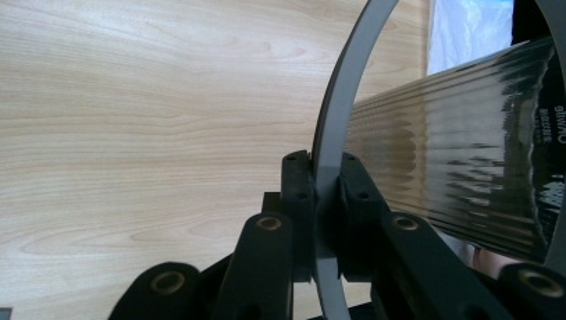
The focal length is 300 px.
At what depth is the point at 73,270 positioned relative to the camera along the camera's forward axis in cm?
29.9

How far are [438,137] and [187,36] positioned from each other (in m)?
0.285

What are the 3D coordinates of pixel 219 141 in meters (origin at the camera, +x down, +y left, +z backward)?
(-0.022, 0.075, -0.358)

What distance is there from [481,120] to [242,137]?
24.7 cm

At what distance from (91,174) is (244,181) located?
0.161m

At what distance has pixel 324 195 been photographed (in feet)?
0.301

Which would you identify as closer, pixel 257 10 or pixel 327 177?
pixel 327 177

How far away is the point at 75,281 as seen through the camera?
0.301 meters

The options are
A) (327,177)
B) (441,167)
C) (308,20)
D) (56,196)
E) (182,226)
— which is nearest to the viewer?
(327,177)

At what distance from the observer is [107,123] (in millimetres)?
309

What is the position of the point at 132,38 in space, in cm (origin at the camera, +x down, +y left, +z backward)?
(-12.8, 15.8, -31.7)

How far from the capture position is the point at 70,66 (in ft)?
0.967

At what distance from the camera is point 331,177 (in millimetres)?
92

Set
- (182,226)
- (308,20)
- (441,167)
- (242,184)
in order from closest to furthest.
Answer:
(441,167), (182,226), (242,184), (308,20)

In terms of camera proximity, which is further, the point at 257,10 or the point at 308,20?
the point at 308,20

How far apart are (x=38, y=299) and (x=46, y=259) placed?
0.038m

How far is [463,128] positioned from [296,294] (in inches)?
11.47

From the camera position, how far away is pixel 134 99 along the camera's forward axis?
31.9cm

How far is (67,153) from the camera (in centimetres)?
29.6

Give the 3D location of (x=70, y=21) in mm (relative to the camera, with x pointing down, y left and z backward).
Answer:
(-135, 207, -294)

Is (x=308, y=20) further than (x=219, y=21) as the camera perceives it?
Yes

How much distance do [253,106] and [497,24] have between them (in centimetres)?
53.3

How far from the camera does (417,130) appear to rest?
296 mm
